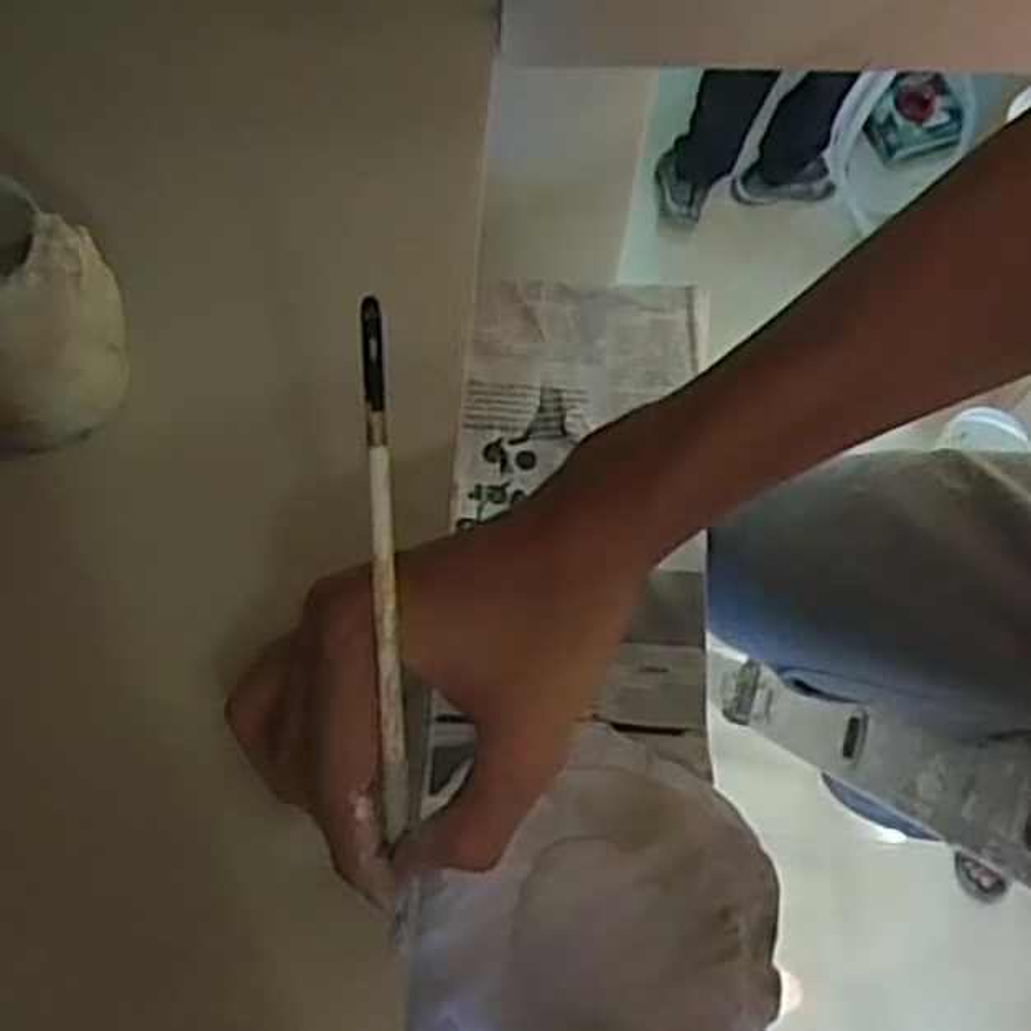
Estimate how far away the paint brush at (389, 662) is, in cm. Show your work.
Edges: (367, 297), (402, 950)
Physical size across the view ~ 17.3 cm
Size in the image = sqrt((402 - 367)**2 + (950 - 297)**2) = 654 px
Focal length ~ 1080 px
Depth = focal length * physical size / size in the image = 1080 * 17.3 / 654 = 28.6 cm
